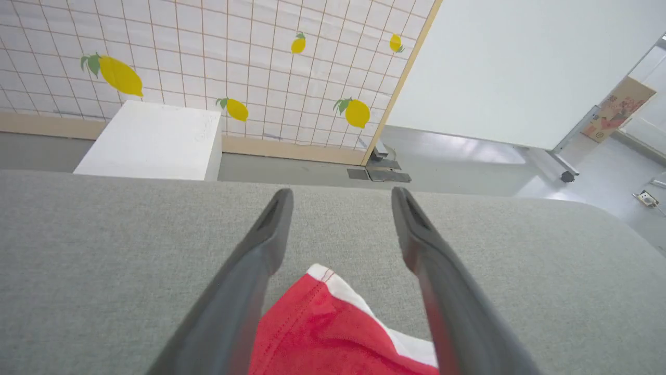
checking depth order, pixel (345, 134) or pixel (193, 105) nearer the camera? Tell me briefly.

Pixel (193, 105) is closer.

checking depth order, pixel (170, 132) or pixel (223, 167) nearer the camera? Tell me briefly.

Pixel (170, 132) is closer.

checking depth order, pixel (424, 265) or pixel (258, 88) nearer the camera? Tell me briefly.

Pixel (424, 265) is closer.

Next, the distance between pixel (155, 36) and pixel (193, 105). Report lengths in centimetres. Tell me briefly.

roughly 17.0 cm

